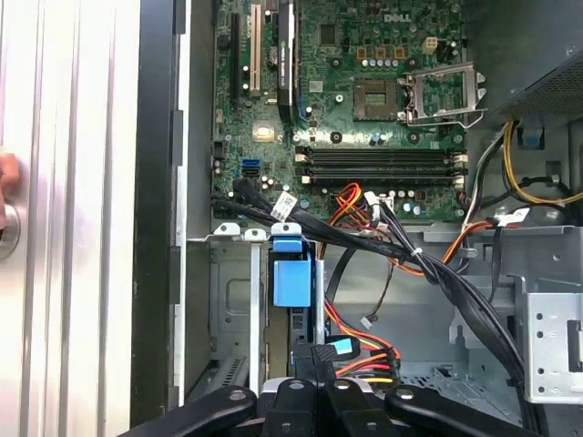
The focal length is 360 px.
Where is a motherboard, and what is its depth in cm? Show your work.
Pixel: (312, 120)
Opposite edges: (214, 111), (455, 111)
Size in the image = 455 - 214 = 241 px
True size ≈ 22.9 cm
Depth = focal length × true size / size in the image = 360 × 22.9 / 241 = 34.2 cm
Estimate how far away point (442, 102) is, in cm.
35.1
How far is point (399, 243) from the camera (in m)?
0.30
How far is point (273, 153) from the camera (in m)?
0.35
